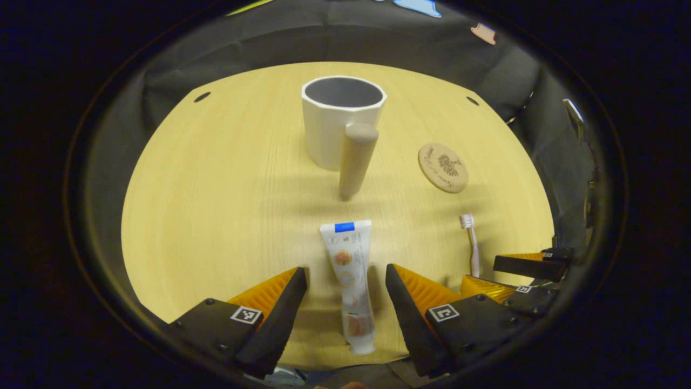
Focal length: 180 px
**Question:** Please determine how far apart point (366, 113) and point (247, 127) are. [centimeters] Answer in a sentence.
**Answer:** The segment joining point (366, 113) and point (247, 127) has a length of 20cm.

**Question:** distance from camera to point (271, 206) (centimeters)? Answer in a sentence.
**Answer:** Point (271, 206) appears at a camera distance of 18cm.

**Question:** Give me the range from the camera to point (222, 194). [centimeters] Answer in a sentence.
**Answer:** The depth of point (222, 194) is 18cm.

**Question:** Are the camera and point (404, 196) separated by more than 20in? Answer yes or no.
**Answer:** no

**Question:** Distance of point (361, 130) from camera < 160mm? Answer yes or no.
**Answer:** yes

